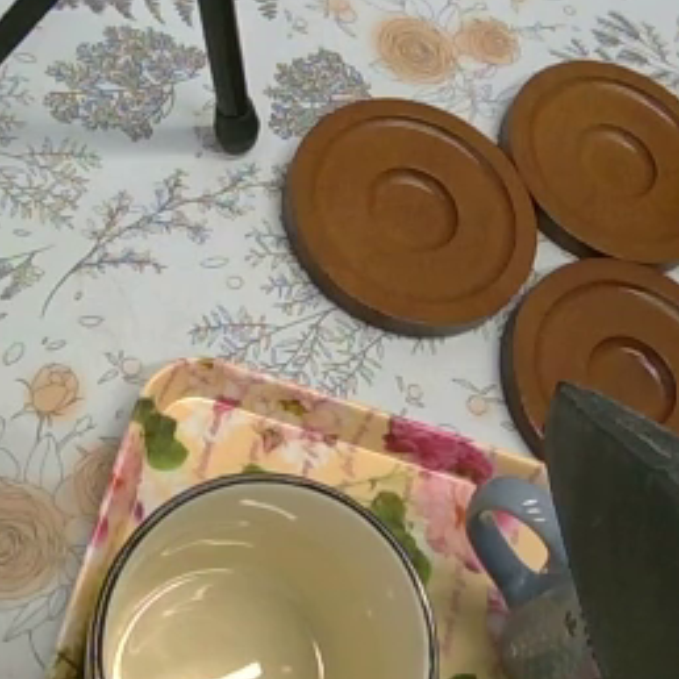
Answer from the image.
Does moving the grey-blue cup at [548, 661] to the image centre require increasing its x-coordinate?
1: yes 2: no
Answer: 2: no
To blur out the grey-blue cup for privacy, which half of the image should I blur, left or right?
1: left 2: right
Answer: 2: right
